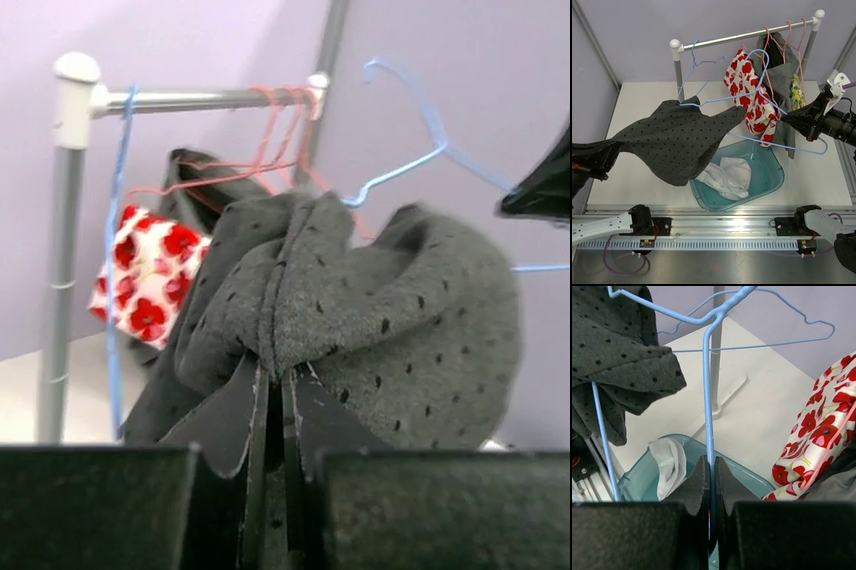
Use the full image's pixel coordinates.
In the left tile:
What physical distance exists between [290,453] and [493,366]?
4.12 inches

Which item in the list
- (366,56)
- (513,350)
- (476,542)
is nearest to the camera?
(476,542)

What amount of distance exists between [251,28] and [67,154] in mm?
657

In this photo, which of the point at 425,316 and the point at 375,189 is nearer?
the point at 425,316

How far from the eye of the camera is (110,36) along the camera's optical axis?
29.38 inches

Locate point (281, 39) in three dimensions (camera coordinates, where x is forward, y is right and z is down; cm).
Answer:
(98.5, -0.7, -47.1)

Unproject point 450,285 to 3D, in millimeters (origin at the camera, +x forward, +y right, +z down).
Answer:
(145, 47, 0)

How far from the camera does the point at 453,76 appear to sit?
0.933 metres

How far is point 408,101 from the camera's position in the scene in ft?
3.277

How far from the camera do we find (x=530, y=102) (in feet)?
2.818

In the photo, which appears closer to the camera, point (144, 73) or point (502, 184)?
point (144, 73)

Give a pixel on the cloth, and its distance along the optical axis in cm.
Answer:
(390, 310), 13.2 cm

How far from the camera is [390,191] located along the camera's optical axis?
1.061m

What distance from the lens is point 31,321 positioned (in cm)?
86.3

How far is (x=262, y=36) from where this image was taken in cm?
95.1

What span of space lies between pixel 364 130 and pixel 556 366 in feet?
1.931

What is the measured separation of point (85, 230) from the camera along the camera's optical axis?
861 mm

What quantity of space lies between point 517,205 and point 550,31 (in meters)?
0.531
